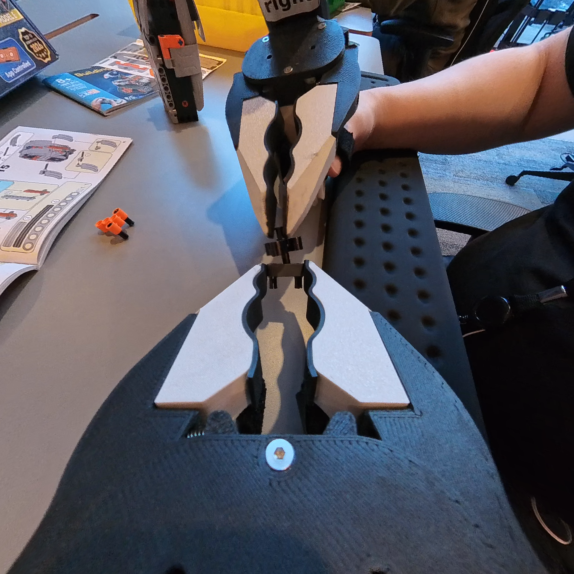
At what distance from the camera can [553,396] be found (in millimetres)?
175

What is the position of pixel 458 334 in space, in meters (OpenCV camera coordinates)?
(0.117, 0.033, 0.164)

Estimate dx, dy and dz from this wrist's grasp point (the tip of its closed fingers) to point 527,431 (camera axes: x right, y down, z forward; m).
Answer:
(0.193, 0.130, 0.039)

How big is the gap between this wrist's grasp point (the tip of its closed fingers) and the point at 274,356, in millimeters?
64

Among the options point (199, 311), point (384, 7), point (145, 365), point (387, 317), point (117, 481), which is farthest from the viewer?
point (384, 7)

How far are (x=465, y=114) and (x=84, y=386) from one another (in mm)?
412

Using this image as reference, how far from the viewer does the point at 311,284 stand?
119 millimetres

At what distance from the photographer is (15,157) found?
0.246 meters

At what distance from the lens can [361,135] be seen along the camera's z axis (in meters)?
0.227

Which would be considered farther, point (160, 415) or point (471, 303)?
point (471, 303)

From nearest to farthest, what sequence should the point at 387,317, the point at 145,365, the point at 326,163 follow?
the point at 145,365, the point at 326,163, the point at 387,317

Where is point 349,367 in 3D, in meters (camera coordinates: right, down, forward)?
(0.019, 0.024, 0.073)

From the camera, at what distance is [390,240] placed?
204mm

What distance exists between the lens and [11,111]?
29.0 centimetres

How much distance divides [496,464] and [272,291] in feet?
0.876

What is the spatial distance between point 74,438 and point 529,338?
12.41 inches

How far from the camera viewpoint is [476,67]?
249mm

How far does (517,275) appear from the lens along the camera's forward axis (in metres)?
0.211

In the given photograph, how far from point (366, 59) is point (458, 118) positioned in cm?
35.4

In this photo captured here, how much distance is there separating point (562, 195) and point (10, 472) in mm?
449

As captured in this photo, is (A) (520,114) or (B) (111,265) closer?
(B) (111,265)

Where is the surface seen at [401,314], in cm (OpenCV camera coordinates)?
(8.0, 1.9, 16.8)

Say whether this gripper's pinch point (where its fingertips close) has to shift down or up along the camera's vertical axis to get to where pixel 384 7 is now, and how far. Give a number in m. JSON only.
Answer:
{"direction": "up", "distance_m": 0.877}

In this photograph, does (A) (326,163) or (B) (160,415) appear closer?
(B) (160,415)

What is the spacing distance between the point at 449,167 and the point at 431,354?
1.942m

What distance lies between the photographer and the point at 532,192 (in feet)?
5.029

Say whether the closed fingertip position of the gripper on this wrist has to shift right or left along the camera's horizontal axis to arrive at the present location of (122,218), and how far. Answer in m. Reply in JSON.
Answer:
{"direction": "left", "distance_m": 0.140}
